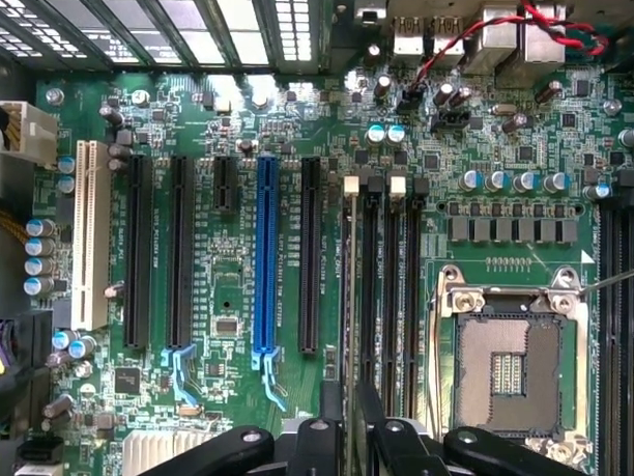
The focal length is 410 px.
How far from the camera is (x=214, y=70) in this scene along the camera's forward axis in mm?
199

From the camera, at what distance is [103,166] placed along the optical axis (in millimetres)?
189

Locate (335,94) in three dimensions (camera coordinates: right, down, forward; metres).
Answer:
(0.009, -0.070, 0.201)

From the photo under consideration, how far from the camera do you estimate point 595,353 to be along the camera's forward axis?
0.196 meters

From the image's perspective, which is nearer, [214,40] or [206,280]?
[214,40]

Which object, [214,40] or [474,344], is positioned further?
[474,344]

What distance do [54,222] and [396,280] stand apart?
0.169 metres

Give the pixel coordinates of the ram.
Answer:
(346, 301)

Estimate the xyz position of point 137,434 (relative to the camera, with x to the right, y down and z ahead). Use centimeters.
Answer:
(-8.5, 9.3, 19.0)

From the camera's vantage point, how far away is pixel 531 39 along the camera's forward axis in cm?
17.0

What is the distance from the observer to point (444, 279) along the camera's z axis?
0.643 feet

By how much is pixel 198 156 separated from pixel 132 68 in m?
0.054

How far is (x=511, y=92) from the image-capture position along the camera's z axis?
0.201 metres

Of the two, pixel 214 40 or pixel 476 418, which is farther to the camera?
pixel 476 418

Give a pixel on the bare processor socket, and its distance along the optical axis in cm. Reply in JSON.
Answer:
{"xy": [510, 367], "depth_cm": 19.5}

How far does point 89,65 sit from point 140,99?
1.10 inches

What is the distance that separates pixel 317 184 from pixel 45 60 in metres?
0.140

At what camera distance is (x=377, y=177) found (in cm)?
18.2

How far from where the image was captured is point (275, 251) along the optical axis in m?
0.192
